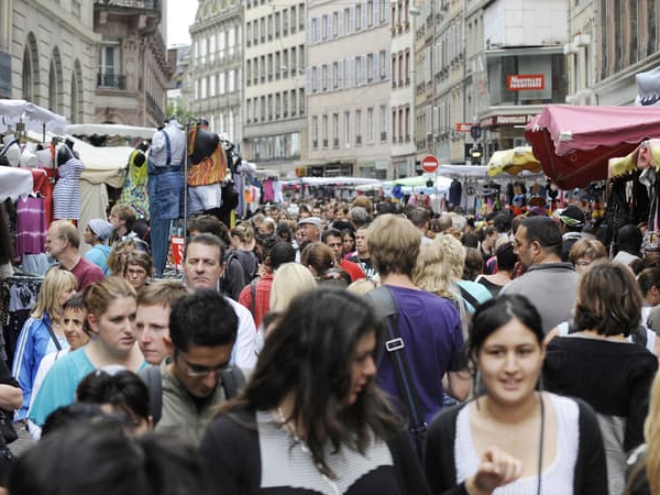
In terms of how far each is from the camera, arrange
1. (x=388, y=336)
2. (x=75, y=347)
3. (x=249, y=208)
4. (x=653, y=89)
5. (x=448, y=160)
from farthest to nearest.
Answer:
1. (x=448, y=160)
2. (x=249, y=208)
3. (x=653, y=89)
4. (x=75, y=347)
5. (x=388, y=336)

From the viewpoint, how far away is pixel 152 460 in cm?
221

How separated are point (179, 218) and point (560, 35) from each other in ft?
141

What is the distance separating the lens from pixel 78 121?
44.2m

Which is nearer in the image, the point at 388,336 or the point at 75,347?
the point at 388,336

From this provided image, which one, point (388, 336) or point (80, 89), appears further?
point (80, 89)

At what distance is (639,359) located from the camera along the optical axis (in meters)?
5.96

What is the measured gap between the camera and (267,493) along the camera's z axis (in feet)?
12.4

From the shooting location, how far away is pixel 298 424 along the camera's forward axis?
3788 millimetres

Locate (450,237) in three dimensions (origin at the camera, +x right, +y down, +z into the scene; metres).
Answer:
(0.77, -0.07, 9.43)

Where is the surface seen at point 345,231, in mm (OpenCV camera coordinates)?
(172, -172, 15968)

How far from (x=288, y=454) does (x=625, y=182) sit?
549 inches

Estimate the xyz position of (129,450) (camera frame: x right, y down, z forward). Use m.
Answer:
(-0.30, 0.30, 2.22)

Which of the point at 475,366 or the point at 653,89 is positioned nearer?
the point at 475,366

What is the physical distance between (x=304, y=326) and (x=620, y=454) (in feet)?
8.07

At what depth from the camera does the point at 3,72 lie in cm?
3246

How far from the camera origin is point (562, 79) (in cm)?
5456

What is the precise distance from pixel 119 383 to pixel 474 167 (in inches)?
1127

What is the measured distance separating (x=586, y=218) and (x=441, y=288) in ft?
45.9

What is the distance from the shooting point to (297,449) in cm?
381

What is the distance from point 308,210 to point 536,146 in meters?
14.3

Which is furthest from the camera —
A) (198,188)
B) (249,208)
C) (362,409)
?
(249,208)

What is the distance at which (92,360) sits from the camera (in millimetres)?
6183
